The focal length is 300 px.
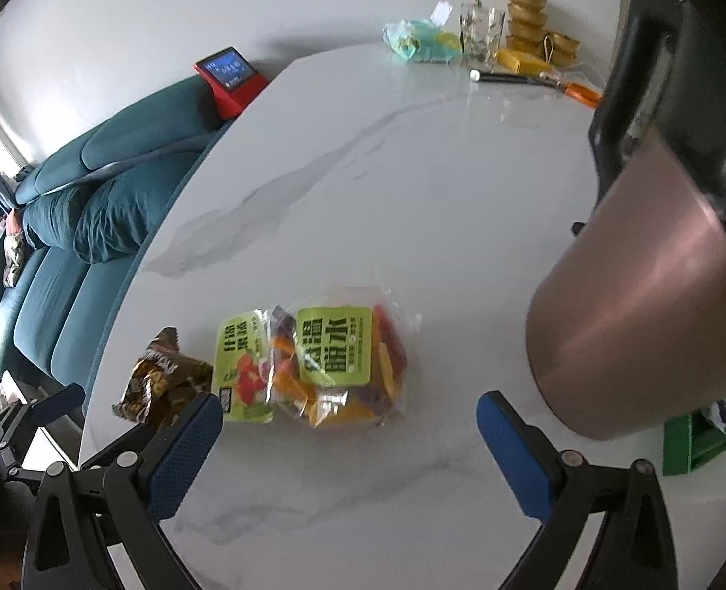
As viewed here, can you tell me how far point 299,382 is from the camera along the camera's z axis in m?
0.15

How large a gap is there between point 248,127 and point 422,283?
0.36 m

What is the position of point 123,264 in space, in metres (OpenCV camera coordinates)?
(-0.796, -0.111, 0.780)

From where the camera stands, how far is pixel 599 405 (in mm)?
125

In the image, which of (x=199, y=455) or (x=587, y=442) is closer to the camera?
(x=199, y=455)

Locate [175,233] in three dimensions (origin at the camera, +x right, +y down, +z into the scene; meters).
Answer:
(-0.206, -0.070, 0.285)

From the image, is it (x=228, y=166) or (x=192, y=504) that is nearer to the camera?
(x=192, y=504)

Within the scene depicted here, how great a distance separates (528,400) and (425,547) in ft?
0.39

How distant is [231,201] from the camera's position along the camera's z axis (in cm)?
29.5

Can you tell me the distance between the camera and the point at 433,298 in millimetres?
218

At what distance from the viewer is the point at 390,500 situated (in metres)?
0.15

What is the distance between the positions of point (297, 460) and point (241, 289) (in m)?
0.14

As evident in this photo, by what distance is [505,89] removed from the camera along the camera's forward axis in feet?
1.27

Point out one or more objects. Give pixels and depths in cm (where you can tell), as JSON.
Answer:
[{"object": "green tray", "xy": [694, 439]}, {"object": "copper-coloured kettle", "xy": [655, 282]}, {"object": "brown bag", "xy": [162, 385], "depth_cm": 15.6}, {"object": "green pack", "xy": [243, 365], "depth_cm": 17.1}]

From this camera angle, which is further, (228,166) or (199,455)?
(228,166)

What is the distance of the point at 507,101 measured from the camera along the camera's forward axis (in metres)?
0.36

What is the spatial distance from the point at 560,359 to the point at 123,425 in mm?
336

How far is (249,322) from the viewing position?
7.07 inches
